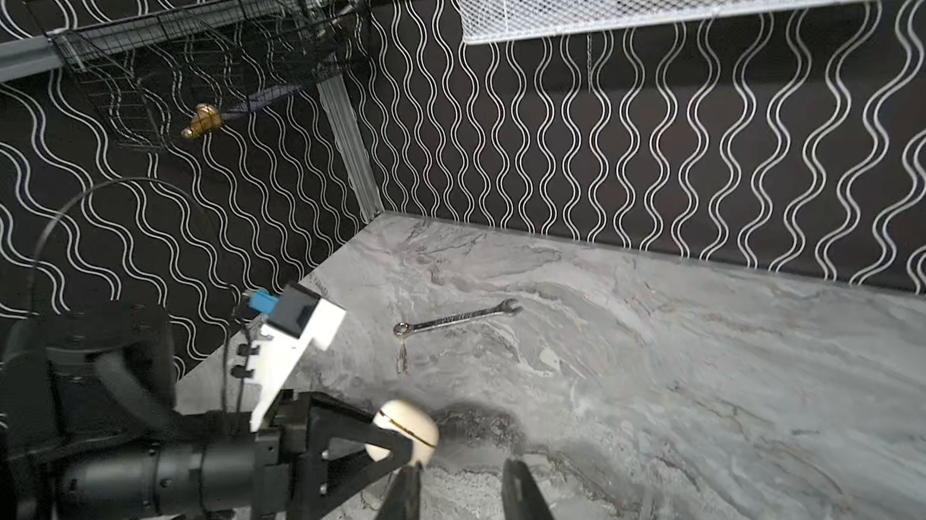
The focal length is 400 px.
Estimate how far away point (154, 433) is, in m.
0.239
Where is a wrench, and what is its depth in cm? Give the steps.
Location: (405, 329)
Edges: (393, 331), (516, 305)
Span in the image = sqrt((516 - 393)^2 + (331 - 305)^2) = 126 px
Real span ≈ 17.5 cm
Depth = focal length * real span / span in the image = 400 * 17.5 / 126 = 55.6 cm
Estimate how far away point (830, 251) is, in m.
0.500
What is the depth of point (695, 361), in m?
0.435
